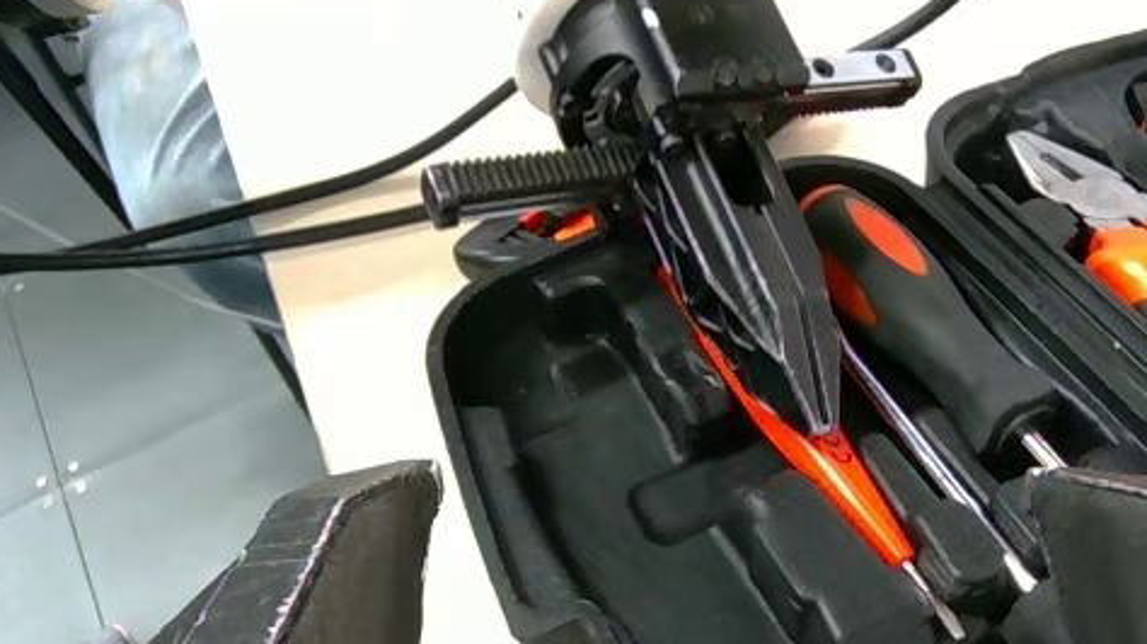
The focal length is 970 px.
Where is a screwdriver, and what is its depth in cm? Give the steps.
Pixel: (889, 286)
Endpoints: (902, 364), (964, 302)
Size in pixels = √((964 - 902)² + (364 - 302)²) = 88 px
Physical size ≈ 2.1 cm
Distance from the camera = focal length × physical size / size in pixels = 970 × 2.1 / 88 = 23.1 cm
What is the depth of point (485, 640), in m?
0.212
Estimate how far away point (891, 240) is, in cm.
24.2
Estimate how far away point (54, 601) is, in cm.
109.6
